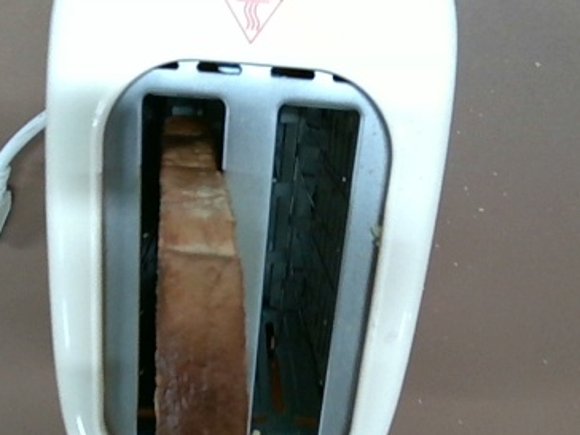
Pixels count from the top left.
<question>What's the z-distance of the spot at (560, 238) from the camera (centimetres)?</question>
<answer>I'd say 38.3 centimetres.</answer>
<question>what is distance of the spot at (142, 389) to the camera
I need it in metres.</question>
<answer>The depth is 0.224 metres.</answer>
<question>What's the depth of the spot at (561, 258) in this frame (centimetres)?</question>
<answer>About 38.7 centimetres.</answer>
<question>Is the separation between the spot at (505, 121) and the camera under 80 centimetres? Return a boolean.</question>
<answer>True</answer>
